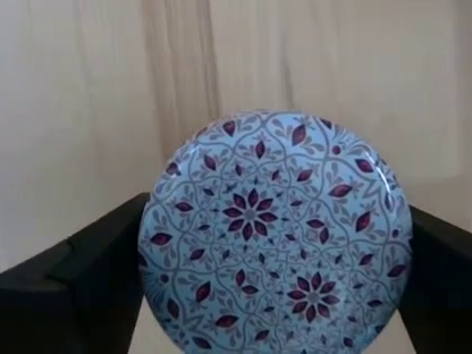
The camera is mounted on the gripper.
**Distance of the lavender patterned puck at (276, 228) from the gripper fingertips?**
0.028 metres

